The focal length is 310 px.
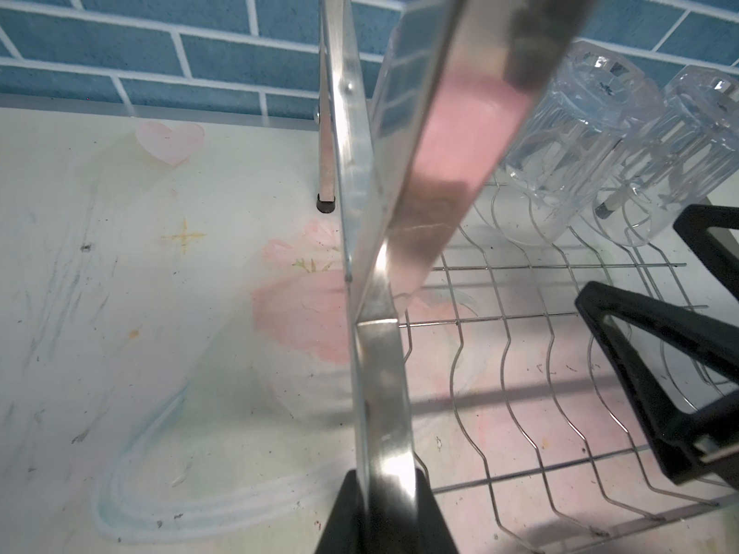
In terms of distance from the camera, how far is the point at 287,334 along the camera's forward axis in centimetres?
22.6

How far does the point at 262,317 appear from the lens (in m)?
0.229

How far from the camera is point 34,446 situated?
6.87 inches

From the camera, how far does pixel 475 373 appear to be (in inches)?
9.15

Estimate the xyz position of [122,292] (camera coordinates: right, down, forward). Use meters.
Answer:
(-0.169, 0.011, 0.222)

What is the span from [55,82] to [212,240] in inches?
8.16

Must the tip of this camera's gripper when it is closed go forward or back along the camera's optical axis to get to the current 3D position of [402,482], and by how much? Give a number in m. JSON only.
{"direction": "back", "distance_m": 0.027}

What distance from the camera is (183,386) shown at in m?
0.200

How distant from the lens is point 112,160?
27.0 cm

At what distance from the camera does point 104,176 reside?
26.2cm

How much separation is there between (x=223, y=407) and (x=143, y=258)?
0.120 metres

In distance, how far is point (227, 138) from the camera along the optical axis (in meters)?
0.300

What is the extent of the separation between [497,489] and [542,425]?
2.27 inches

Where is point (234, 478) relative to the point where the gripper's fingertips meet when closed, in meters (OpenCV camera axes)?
(-0.084, 0.054, 0.092)

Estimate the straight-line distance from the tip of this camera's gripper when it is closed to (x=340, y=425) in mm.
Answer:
121

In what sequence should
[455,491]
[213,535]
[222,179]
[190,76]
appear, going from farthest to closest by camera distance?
[190,76], [222,179], [455,491], [213,535]

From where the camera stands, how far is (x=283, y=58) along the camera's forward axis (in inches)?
11.95

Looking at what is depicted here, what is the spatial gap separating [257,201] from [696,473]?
11.73 inches

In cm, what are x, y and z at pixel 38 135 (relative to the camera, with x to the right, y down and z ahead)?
(-26.1, -10.4, 26.8)

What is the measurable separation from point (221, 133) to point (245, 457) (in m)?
0.260

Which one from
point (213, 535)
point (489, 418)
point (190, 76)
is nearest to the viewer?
point (213, 535)

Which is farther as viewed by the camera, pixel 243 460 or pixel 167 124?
pixel 167 124

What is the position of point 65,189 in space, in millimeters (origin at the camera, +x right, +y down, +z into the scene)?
(-229, -62, 252)

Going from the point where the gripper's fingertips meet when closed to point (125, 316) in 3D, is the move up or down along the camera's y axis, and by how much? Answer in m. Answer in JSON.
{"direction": "up", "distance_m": 0.033}

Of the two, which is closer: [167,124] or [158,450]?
[158,450]

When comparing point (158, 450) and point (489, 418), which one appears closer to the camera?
point (158, 450)

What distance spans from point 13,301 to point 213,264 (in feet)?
0.384
